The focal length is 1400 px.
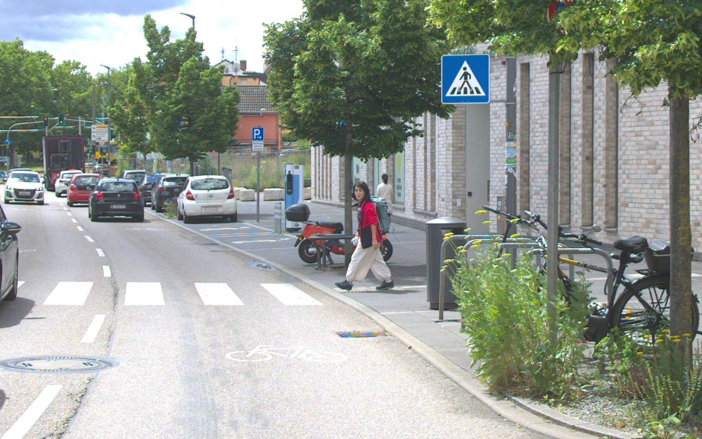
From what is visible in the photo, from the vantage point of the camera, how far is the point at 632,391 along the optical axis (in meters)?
9.25

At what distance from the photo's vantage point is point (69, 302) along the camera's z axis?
17.6 m

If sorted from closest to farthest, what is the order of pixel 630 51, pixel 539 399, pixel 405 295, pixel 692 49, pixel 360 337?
1. pixel 692 49
2. pixel 630 51
3. pixel 539 399
4. pixel 360 337
5. pixel 405 295

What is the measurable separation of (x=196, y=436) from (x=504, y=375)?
2530mm

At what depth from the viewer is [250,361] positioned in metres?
12.0

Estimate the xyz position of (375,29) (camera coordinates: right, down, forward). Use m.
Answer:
(0.44, -3.37, 25.07)

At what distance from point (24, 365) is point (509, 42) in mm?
4729

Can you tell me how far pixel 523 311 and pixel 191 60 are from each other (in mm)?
41406

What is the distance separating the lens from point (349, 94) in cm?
2285

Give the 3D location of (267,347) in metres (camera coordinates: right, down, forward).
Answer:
(-0.78, 1.18, 13.12)

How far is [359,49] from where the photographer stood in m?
22.8

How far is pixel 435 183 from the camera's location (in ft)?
121

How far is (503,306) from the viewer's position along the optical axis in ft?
32.5

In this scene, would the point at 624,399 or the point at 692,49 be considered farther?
the point at 624,399

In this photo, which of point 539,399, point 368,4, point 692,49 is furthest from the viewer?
point 368,4

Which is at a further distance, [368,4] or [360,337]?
[368,4]

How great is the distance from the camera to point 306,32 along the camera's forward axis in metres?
24.0

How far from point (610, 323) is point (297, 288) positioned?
9.88 metres

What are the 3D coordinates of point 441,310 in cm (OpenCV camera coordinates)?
(107, 106, 1648)

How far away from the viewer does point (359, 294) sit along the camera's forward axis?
62.0ft

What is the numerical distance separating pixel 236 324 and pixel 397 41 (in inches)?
359

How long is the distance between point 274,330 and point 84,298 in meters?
4.20

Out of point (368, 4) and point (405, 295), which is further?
point (368, 4)
